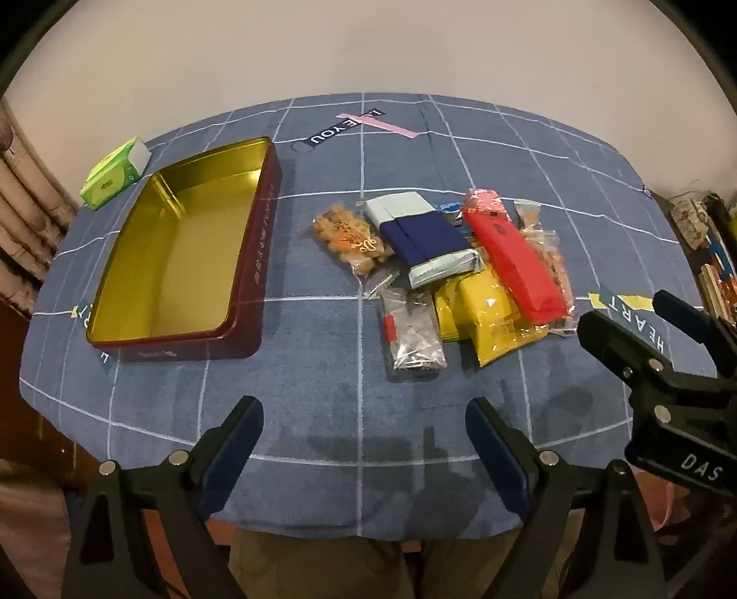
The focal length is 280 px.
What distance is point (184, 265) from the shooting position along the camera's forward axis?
0.248m

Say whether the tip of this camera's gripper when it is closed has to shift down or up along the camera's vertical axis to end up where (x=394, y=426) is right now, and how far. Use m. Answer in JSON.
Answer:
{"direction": "down", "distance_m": 0.040}

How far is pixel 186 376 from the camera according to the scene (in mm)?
201

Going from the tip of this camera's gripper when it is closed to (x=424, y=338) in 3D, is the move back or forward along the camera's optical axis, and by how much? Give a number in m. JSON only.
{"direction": "forward", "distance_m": 0.051}

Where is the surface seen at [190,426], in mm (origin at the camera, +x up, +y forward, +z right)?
(-87, 184, -139)

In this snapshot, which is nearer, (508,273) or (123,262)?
(508,273)

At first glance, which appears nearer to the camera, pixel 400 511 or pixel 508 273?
pixel 400 511

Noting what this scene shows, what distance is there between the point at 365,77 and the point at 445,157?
0.837 ft

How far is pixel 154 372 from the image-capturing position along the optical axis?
20.3 centimetres

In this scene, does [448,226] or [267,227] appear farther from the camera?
[267,227]

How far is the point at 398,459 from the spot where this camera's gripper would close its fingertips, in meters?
0.077

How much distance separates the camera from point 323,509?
0.159 meters

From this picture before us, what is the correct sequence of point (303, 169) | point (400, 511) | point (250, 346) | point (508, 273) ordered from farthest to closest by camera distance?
point (303, 169) > point (250, 346) > point (508, 273) > point (400, 511)

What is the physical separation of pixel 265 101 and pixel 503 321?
1.802 ft

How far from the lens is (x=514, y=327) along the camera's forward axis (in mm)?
179

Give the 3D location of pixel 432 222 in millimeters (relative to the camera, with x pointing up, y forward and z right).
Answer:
(76, 211, 55)

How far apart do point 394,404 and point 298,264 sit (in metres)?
0.142

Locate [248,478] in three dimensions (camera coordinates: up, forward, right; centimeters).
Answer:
(-11.5, 16.8, -8.3)

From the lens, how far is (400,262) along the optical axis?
0.226 metres

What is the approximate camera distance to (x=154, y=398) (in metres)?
0.193

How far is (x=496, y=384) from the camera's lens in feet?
0.625

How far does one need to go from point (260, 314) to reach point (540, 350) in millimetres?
230

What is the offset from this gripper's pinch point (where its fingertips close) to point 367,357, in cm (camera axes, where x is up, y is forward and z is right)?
(0.6, 7.4, 0.3)

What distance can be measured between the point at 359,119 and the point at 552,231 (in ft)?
1.012

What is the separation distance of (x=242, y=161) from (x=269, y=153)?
67mm

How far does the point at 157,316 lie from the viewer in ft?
0.741

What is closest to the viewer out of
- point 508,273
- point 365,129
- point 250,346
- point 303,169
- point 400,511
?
point 400,511
